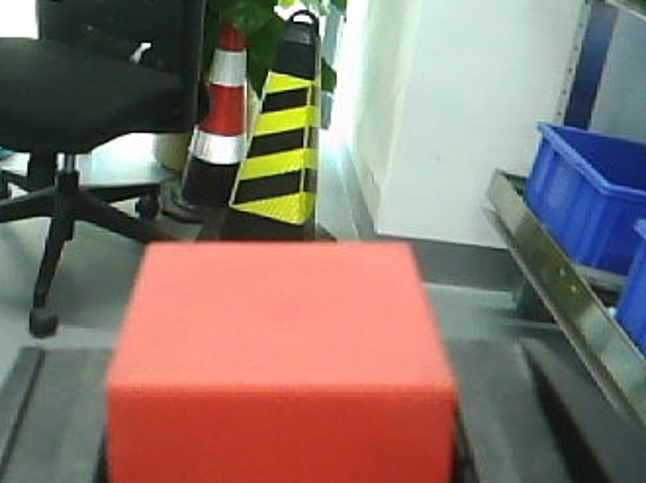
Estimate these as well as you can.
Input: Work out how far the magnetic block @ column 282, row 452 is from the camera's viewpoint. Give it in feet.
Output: 0.3 ft or so.
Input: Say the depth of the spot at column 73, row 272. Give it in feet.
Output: Roughly 7.0 ft from the viewpoint.
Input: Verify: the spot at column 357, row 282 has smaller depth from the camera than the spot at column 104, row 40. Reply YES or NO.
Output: YES
